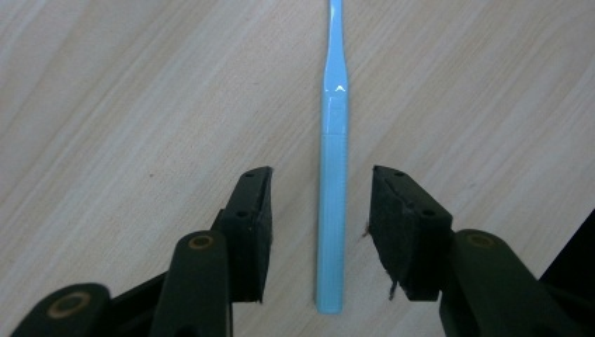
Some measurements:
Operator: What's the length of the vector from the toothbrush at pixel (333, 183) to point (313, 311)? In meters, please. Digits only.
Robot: 0.064
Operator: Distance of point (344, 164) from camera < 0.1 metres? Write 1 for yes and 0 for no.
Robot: 0
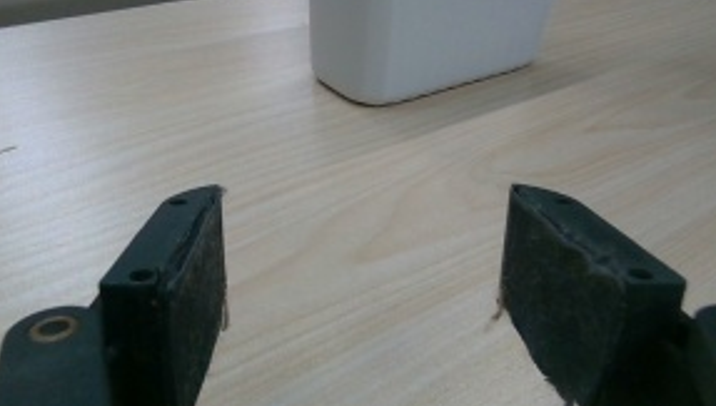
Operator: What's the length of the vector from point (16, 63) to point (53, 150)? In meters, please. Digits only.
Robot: 0.126
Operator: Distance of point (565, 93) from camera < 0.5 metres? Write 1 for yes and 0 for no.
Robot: 1
